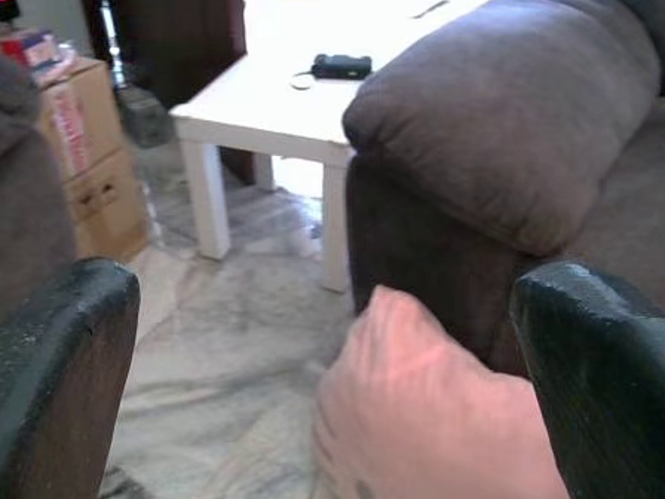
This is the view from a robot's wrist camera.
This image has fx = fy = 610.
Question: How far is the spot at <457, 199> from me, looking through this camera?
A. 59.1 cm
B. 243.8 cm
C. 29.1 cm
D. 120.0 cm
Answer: A

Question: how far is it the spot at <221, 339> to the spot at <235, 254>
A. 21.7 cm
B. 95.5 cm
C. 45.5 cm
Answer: A

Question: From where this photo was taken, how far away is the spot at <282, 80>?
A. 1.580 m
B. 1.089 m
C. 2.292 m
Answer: B

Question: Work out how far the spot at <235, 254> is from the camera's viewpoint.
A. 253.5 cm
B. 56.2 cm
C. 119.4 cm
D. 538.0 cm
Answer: C

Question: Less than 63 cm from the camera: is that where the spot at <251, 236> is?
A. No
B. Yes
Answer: A

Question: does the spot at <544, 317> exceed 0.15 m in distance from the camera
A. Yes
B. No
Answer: B

